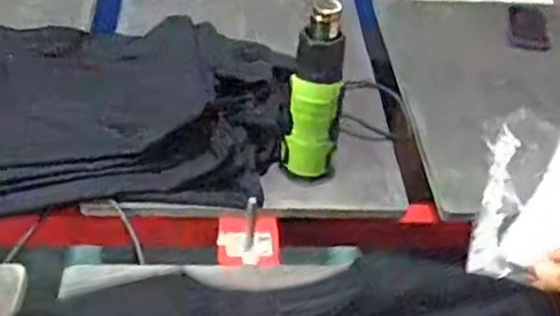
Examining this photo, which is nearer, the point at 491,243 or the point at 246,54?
the point at 491,243

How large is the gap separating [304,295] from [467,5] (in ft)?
3.278

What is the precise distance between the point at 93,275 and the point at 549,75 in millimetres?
955

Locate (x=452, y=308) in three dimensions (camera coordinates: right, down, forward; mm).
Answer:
(158, 137, 632)

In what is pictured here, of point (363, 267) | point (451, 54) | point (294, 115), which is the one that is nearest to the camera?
point (363, 267)

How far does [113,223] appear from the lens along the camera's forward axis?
0.968 meters

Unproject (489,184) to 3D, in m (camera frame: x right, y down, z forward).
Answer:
(0.299, 0.038, 0.992)

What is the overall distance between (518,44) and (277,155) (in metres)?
0.666

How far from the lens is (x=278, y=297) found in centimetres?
63.2

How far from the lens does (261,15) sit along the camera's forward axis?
1380mm

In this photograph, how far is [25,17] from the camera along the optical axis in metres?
1.315

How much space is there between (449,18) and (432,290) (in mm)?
932

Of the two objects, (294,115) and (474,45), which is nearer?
(294,115)

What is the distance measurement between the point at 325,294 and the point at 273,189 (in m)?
0.386

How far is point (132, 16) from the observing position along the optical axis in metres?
1.270

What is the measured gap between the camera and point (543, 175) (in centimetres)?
104.4

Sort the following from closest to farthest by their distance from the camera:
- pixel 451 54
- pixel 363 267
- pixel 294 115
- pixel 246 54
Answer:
pixel 363 267 → pixel 294 115 → pixel 246 54 → pixel 451 54

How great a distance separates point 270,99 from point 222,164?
0.119 m

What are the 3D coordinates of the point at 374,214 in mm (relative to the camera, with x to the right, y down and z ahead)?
(138, 82, 1017)

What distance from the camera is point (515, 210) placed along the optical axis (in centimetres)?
98.4

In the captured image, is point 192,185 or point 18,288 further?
point 192,185

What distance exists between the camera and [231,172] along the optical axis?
1.011 metres

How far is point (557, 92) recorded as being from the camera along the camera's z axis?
134.4 cm
